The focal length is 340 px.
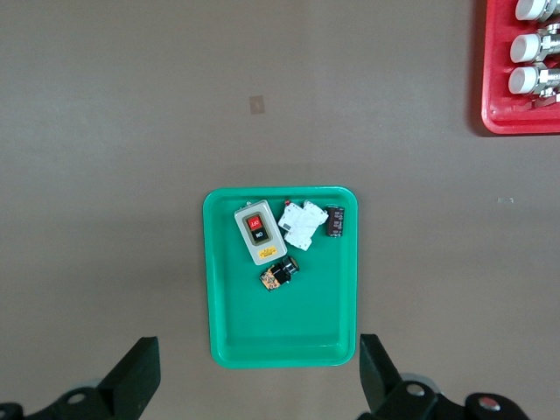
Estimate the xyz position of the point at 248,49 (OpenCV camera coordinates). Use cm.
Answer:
(-5.8, -27.3, 56.0)

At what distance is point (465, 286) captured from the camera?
0.632m

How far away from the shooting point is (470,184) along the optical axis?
1.974 ft

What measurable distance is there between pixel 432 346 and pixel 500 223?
26.6cm

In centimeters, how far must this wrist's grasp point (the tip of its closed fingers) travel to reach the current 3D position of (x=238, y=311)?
48.7

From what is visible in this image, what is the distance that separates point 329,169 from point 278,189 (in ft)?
0.316

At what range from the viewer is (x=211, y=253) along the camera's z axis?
0.594m

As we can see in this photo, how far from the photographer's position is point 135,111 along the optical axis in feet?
1.881

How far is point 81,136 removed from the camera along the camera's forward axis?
579mm

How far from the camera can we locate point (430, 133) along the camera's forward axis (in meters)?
0.587

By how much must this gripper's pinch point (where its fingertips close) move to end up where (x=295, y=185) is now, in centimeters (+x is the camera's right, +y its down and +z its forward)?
(3.2, -11.3, 43.3)

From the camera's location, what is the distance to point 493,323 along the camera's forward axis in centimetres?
64.5

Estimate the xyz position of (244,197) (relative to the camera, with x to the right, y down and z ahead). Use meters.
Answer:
(-0.066, -0.028, 0.587)

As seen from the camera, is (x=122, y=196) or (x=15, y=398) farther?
(x=15, y=398)

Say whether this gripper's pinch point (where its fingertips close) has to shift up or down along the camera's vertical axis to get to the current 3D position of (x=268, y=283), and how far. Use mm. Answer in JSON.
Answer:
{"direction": "down", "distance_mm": 59}

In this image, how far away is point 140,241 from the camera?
0.609m

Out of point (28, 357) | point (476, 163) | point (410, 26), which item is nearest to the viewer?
point (410, 26)

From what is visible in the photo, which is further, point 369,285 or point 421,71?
point 369,285

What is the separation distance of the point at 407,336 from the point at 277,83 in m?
0.523

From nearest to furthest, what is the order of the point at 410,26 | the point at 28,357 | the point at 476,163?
the point at 410,26 < the point at 476,163 < the point at 28,357

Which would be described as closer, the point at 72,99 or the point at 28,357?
the point at 72,99

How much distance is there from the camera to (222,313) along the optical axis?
62.3 cm

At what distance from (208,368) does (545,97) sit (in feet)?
2.487

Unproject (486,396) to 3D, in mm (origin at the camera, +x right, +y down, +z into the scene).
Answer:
(60, 54, 99)

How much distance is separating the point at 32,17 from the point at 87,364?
0.618 metres

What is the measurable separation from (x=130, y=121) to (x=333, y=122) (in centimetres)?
34.7

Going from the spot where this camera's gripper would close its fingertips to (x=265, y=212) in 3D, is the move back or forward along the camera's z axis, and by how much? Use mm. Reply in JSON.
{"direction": "forward", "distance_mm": 397}
